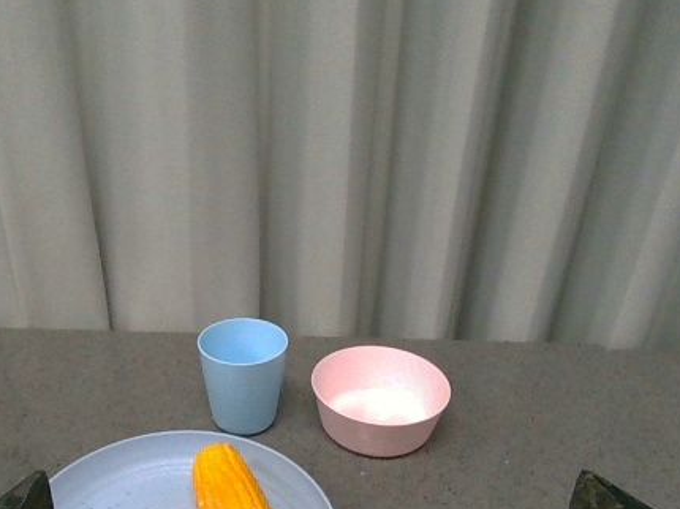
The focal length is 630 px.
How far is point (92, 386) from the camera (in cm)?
62.7
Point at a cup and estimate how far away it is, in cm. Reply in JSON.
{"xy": [241, 350], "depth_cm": 57.7}
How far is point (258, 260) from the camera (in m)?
0.693
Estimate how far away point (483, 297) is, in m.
0.716
